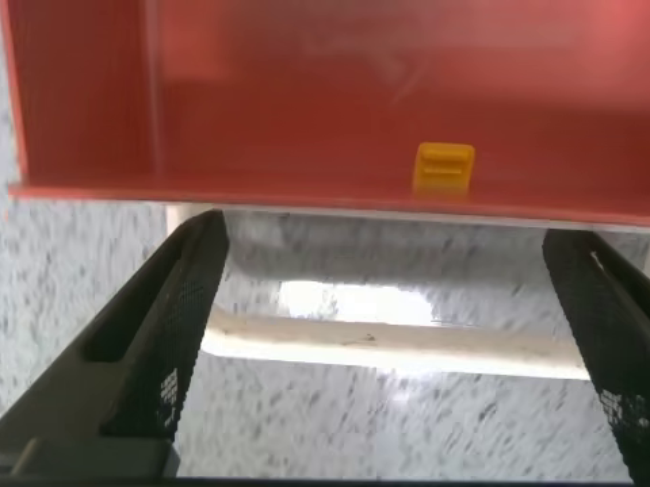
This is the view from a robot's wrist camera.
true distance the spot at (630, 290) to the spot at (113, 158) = 14 centimetres
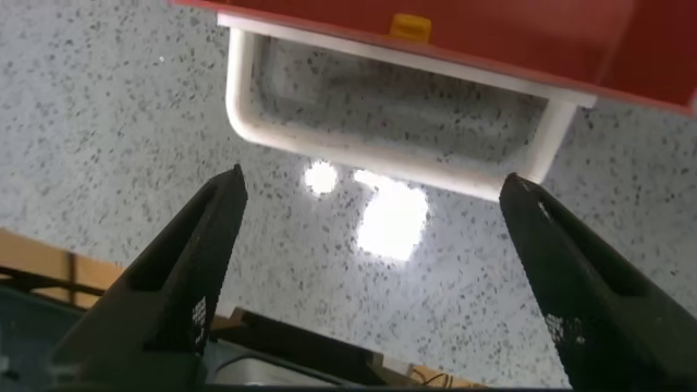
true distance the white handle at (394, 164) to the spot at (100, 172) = 19 centimetres
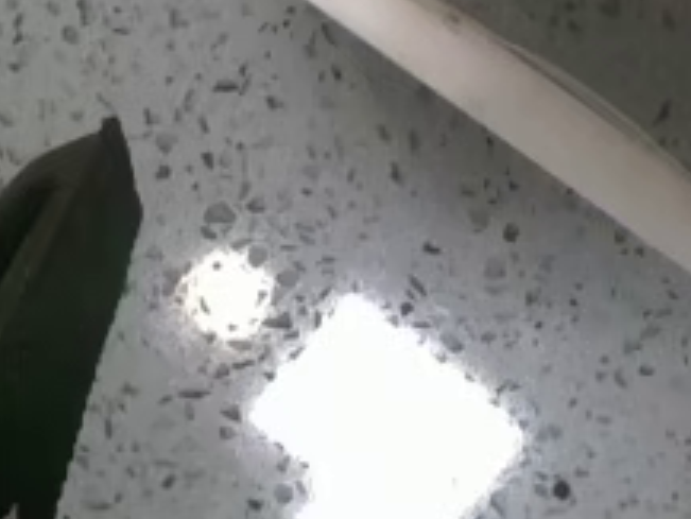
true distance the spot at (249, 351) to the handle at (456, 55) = 8 centimetres
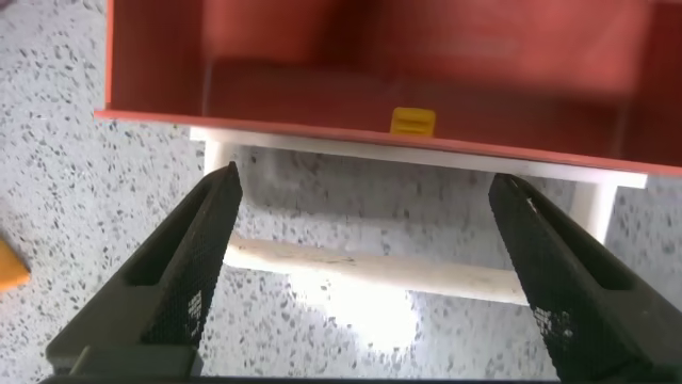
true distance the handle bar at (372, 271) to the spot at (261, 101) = 9 centimetres
